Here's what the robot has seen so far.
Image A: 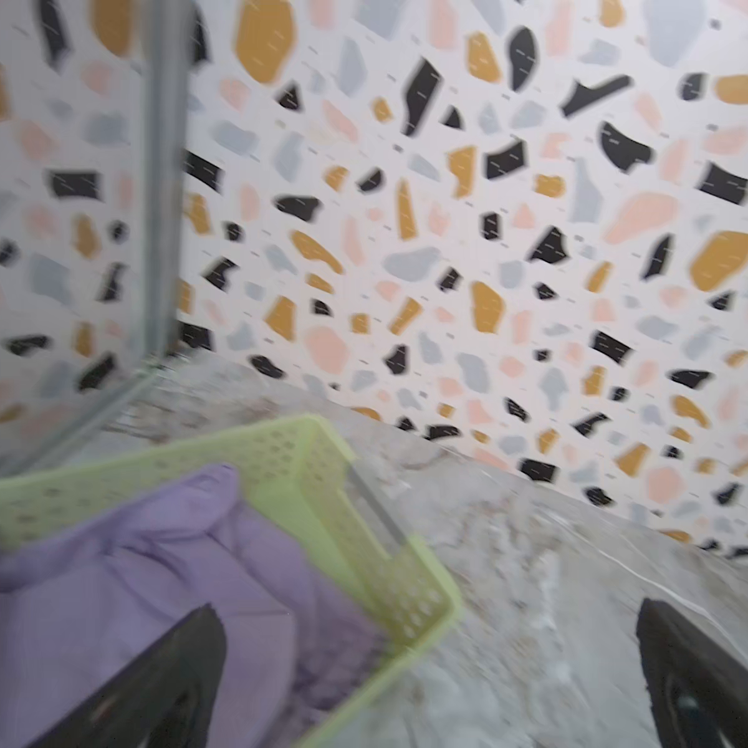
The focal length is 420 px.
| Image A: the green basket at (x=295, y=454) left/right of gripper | left |
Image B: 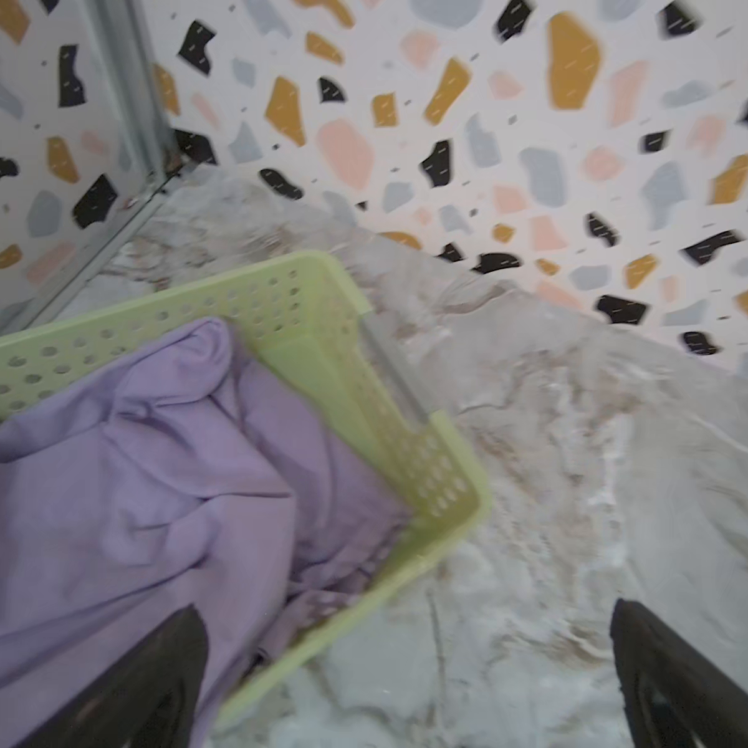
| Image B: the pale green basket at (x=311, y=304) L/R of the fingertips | left |
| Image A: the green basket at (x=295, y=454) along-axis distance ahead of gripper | 0.269 metres |
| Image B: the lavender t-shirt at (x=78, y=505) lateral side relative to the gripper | left |
